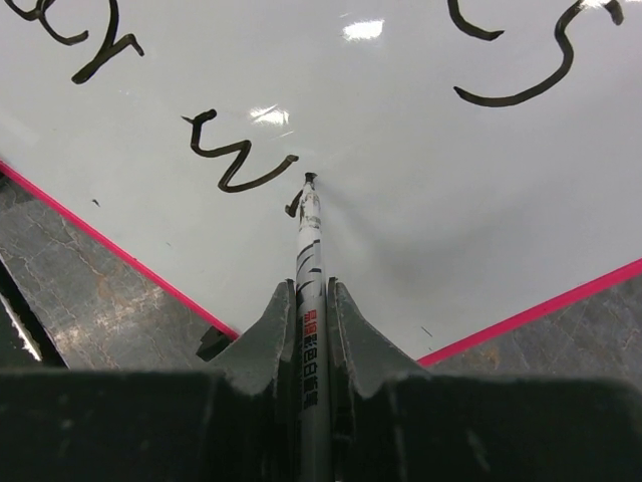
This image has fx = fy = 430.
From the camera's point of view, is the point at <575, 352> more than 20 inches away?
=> nope
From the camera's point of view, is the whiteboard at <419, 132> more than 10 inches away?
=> nope
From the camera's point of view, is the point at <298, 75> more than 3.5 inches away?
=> yep
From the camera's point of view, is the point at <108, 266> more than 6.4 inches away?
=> yep
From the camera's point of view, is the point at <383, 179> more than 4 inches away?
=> yep
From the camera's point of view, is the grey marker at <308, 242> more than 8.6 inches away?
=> nope
